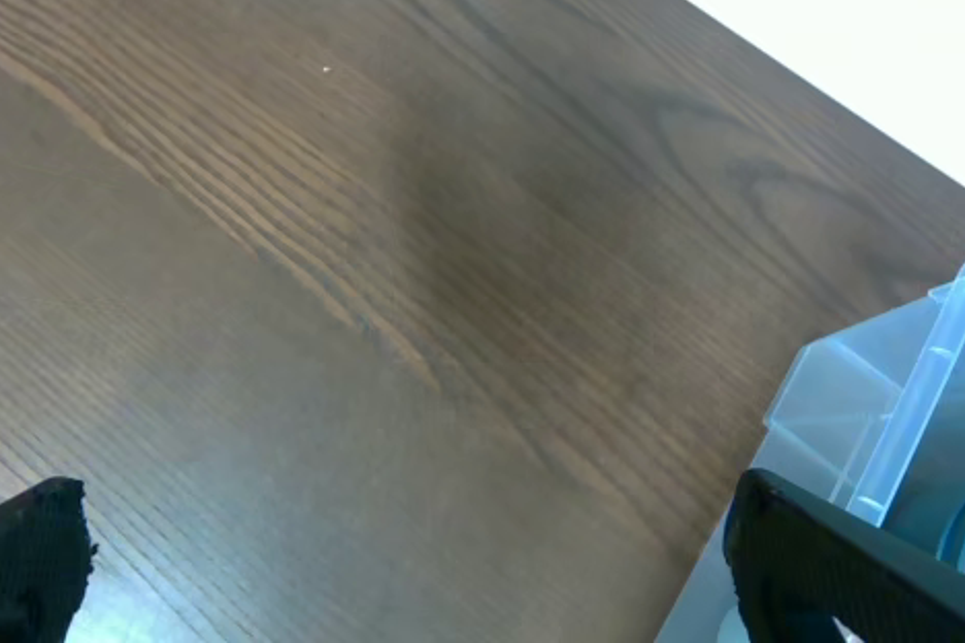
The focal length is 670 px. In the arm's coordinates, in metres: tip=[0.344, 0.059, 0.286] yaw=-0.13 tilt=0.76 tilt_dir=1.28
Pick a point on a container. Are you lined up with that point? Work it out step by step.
Container: pixel (910, 413)
Going straight down, the gripper lands at: (311, 483)
Offset right in the picture ≈ 0.252 m
Offset up in the picture ≈ 0.031 m
Picture right, in the arm's axes = (cos(yaw), sin(yaw)) = (cos(-0.13), sin(-0.13)) = (0.992, -0.130)
Picture up, in the arm's axes = (-sin(yaw), cos(yaw)) = (0.130, 0.992)
Move = offset right × picture right + offset up × picture up = 0.252 × (0.992, -0.130) + 0.031 × (0.130, 0.992) = (0.254, -0.002) m
New position = tip + move = (0.344, 0.059) + (0.254, -0.002) = (0.598, 0.057) m
Distance to move = √(0.254² + (-0.002)²) = 0.254 m
Lined up (within 0.02 m)? 0.254 ≥ 0.02, so no
